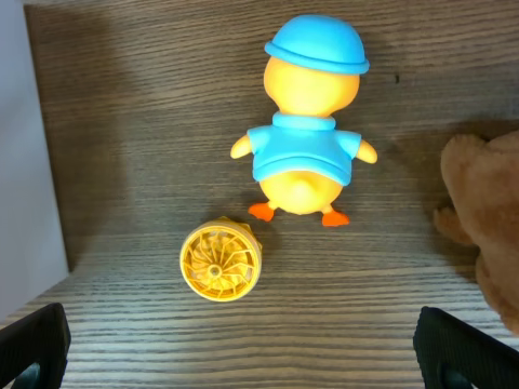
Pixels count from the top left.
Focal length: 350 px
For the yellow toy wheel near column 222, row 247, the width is 5 centimeters.
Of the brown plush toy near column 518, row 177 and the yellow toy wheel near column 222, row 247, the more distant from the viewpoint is the yellow toy wheel.
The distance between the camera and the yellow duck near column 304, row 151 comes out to 18 centimeters.
